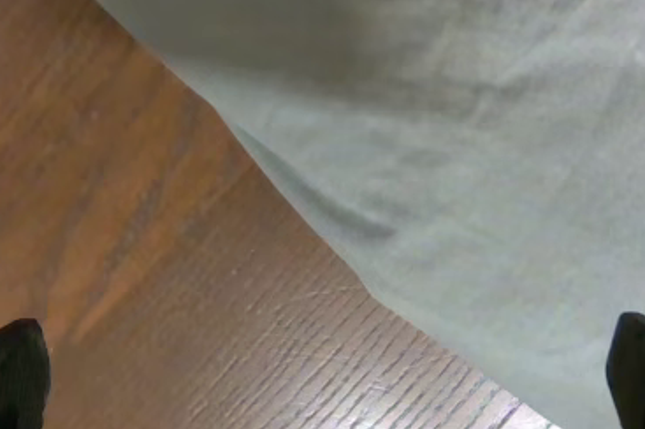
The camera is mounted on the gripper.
Robot, is the grey cloth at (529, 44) under 7.5 cm from your finger tips? Yes or no? no
